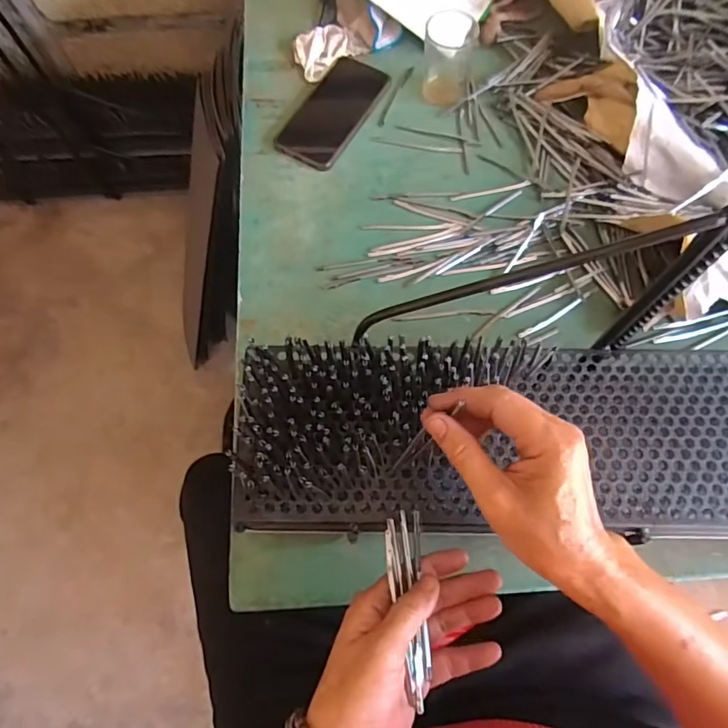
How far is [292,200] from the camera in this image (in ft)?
1.875

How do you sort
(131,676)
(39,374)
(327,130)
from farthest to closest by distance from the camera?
(39,374) > (131,676) > (327,130)

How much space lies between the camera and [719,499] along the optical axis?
369mm

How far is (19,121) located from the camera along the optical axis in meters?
1.065

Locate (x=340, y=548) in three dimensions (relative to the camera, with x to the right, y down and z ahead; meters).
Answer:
(-0.020, 0.157, 0.427)

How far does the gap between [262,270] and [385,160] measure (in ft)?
0.658

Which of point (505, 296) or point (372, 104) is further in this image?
point (372, 104)

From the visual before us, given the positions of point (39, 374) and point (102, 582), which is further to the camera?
point (39, 374)

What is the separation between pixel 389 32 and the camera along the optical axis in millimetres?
651

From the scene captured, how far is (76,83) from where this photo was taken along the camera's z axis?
3.217 ft

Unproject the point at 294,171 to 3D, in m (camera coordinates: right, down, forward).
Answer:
(-0.080, -0.223, 0.583)

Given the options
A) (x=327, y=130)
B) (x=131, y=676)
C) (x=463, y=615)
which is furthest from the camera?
(x=131, y=676)

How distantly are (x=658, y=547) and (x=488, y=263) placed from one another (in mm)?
314

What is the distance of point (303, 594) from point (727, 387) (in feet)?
1.259

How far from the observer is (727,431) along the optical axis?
391mm

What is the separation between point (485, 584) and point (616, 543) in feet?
0.310

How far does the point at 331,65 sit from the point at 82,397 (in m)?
0.879

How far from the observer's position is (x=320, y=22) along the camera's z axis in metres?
0.672

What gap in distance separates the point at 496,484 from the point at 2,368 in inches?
47.80

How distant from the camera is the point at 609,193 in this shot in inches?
22.01

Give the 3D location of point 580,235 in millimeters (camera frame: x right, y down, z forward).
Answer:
(235, -139, 546)

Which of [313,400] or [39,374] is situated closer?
[313,400]

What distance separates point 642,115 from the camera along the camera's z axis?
0.541m
